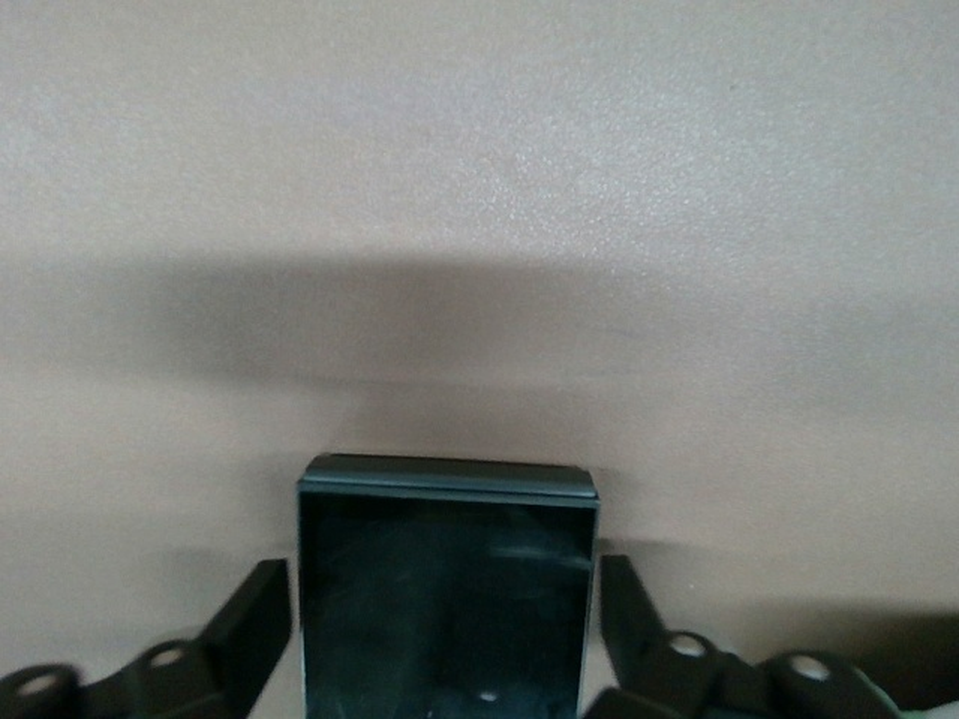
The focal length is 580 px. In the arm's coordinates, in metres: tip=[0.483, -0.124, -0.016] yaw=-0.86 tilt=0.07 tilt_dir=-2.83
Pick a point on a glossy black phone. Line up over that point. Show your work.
Glossy black phone: at (441, 592)
Going straight down, the gripper lands at: (444, 572)
Error right in the image ≈ 0.002 m
Error up in the image ≈ 0.013 m, after correcting for the viewing angle (in raw pixels, the point is below the landing spot)
Image right, in the arm's axes = (cos(yaw), sin(yaw)) = (cos(-0.86), sin(-0.86)) = (0.652, -0.758)
Image up, in the arm's axes = (-sin(yaw), cos(yaw)) = (0.758, 0.652)
Move = error right · image right + error up · image up = 0.002 · (0.652, -0.758) + 0.013 · (0.758, 0.652) = (0.011, 0.007) m
Target = tip + move = (0.483, -0.124) + (0.011, 0.007) = (0.494, -0.117) m
Distance to move = √(0.011² + 0.007²) = 0.013 m
Lined up to begin with (within 0.02 m)? 0.013 < 0.02, so yes
